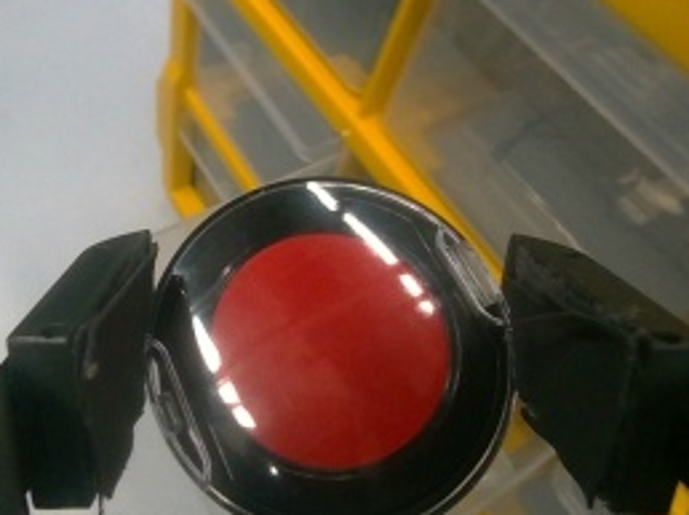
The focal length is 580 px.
(1) What distance is the round red-centred disc @ (329, 337) from the camera at (mm)?
Solution: 84 millimeters.
(2) What's the grasp width for the round red-centred disc @ (329, 337) (mm)?
Solution: 33 millimeters.
(3) I want to know how far the round red-centred disc @ (329, 337) is from the round red-centred case @ (329, 388). [mm]
Solution: 7 millimeters.
